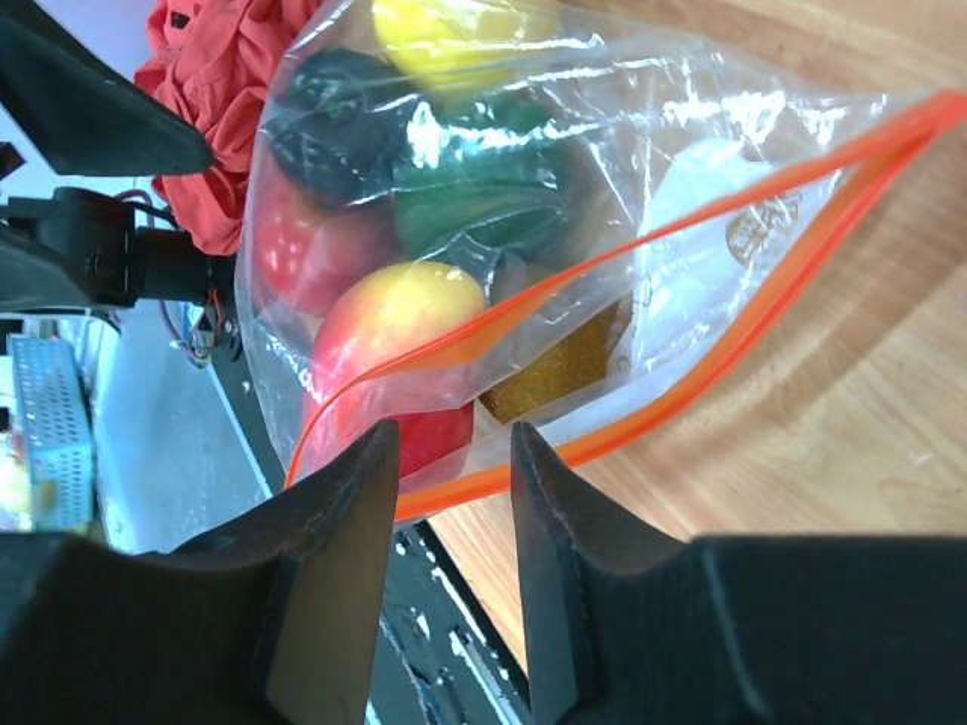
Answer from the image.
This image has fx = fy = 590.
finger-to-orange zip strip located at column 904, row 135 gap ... 0.14 m
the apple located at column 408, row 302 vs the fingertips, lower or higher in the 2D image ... higher
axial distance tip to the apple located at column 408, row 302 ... 0.06 m
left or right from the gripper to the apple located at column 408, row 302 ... left
